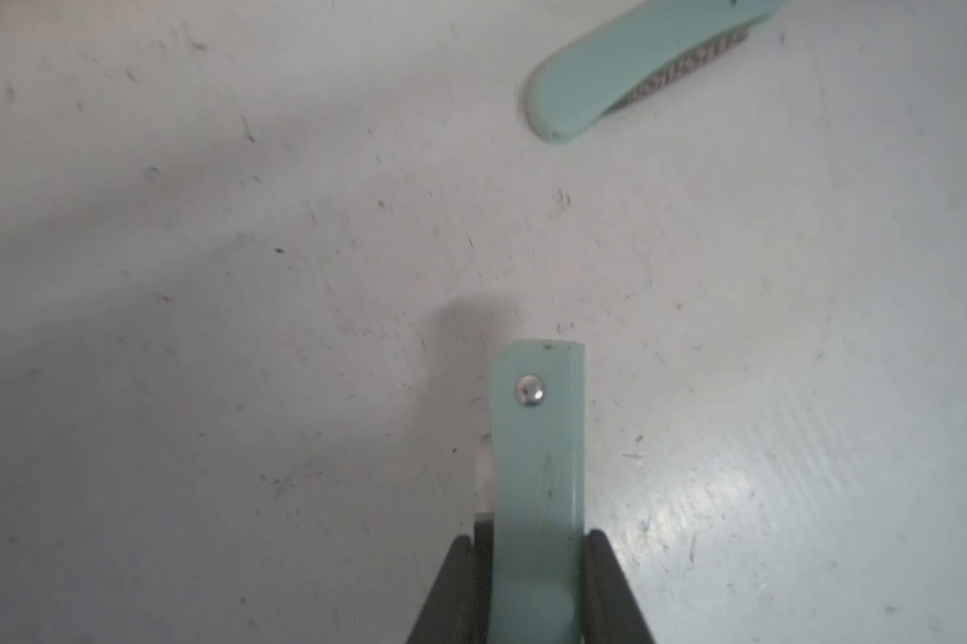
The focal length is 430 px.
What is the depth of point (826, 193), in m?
0.117
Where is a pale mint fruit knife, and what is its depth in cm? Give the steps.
Position in the image: (693, 22)
Opposite edges: (636, 7), (677, 79)
Span in the image = √((677 - 636)² + (79 - 7)²) = 83 px
Real span ≈ 2.2 cm
Depth = focal length × real span / span in the image = 430 × 2.2 / 83 = 11.4 cm
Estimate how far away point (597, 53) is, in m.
0.119
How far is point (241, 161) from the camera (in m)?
0.120
